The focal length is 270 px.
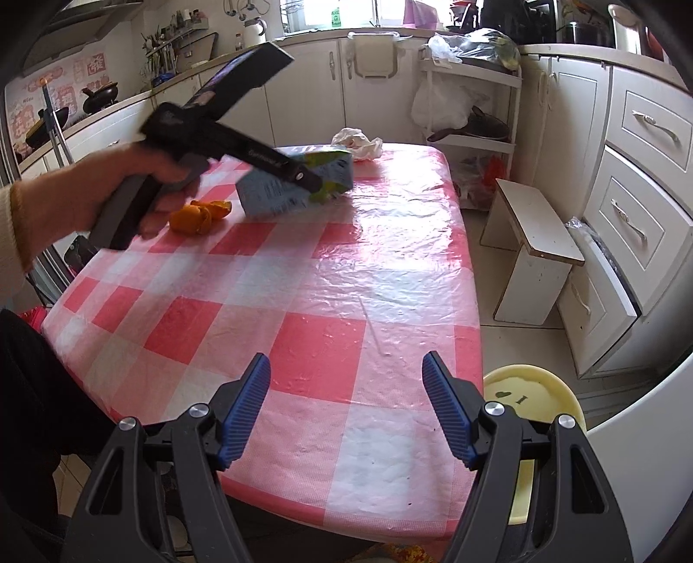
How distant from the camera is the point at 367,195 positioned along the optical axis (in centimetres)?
28.7

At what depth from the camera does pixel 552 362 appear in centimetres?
53.4

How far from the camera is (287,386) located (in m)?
0.138

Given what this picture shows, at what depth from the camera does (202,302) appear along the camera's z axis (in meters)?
0.190

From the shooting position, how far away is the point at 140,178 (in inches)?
5.65

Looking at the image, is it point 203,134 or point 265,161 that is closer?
point 203,134

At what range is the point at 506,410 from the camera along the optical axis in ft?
0.228

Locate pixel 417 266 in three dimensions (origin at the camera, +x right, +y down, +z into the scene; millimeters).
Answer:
(54, -19, 198)

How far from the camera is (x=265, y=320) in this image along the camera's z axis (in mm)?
173

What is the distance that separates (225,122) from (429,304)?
143.9 centimetres

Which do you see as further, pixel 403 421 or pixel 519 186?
pixel 519 186

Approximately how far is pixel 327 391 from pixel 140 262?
271 mm

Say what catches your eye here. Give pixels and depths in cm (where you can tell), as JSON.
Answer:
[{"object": "peels", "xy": [199, 217], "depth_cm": 25.5}, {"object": "yellow bin", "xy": [533, 399], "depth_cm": 31.5}, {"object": "worktop", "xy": [338, 269], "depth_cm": 20.3}, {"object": "carton", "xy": [299, 186]}]

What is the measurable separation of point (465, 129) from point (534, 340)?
735 mm

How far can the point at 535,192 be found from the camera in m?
0.637

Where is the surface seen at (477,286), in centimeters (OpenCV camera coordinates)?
(39.4, -1.2, 73.8)

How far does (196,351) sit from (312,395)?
0.088 m

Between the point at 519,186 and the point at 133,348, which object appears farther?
the point at 519,186
